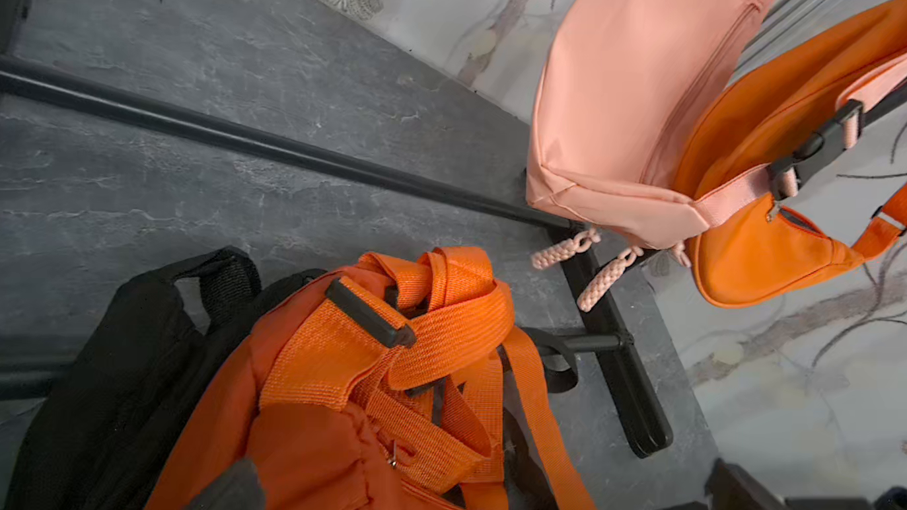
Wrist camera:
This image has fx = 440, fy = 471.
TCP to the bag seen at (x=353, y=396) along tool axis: 7.7 centimeters
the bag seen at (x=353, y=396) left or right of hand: left
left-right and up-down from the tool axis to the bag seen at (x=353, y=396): left: 5.6 centimeters, down: 5.6 centimeters
